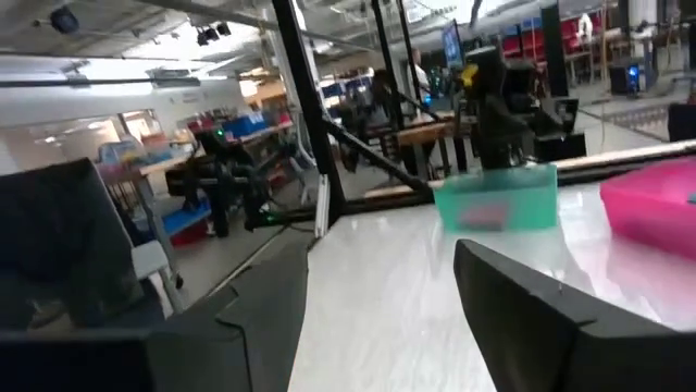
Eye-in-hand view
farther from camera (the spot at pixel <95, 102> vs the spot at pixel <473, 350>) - the spot at pixel <95, 102>
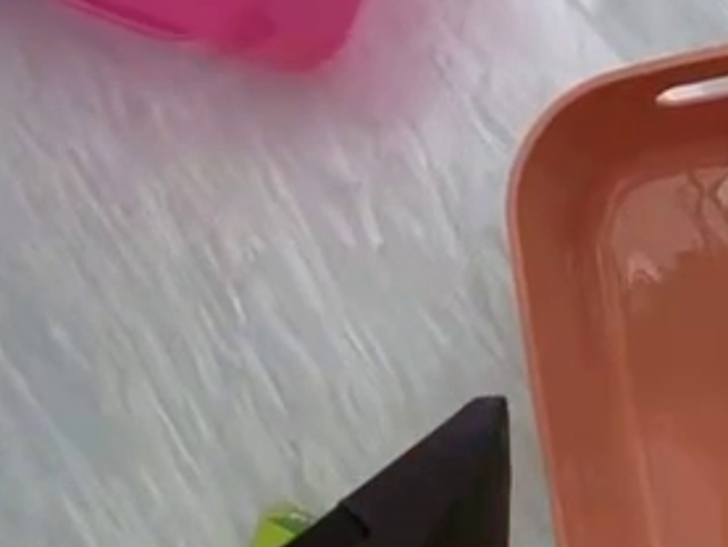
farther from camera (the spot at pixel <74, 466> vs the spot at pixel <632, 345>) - the spot at pixel <74, 466>
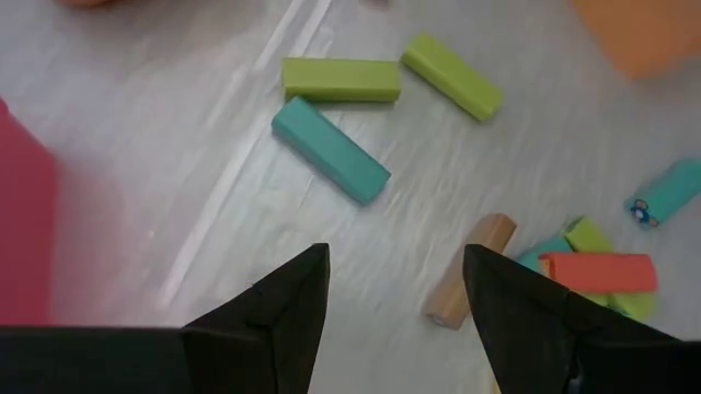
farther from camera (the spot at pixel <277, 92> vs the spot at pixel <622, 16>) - the spot at pixel <622, 16>
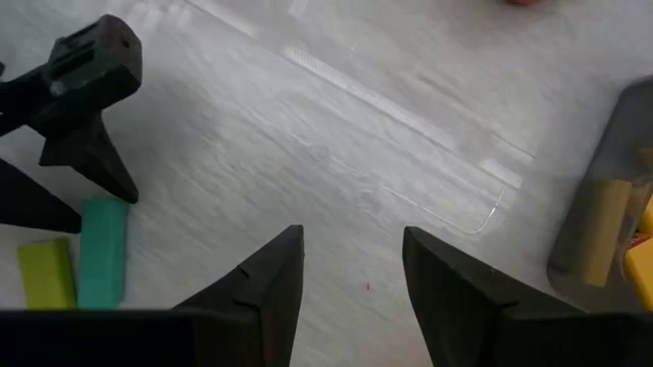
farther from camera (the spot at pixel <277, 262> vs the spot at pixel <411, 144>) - the spot at pixel <411, 144>
